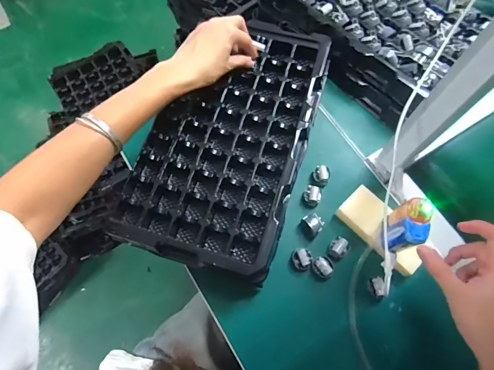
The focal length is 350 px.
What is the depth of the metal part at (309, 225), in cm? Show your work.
Opposite edges: (320, 217), (303, 234)
Real span: about 3.3 cm
Span in pixels = sqrt((320 - 303)^2 + (234 - 217)^2) = 24 px
Distance = focal length * real span / span in pixels = 350 * 3.3 / 24 = 48.1 cm
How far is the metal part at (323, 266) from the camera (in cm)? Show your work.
Opposite edges: (322, 256), (322, 279)
Real span: about 3.0 cm
Span in pixels = 279 - 256 = 23 px
Distance = focal length * real span / span in pixels = 350 * 3.0 / 23 = 45.7 cm
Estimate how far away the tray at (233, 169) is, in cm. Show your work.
Opposite edges: (256, 20), (184, 263)
Real span: about 34.8 cm
Span in pixels = sqrt((256 - 184)^2 + (263 - 20)^2) = 253 px
Distance = focal length * real span / span in pixels = 350 * 34.8 / 253 = 48.1 cm
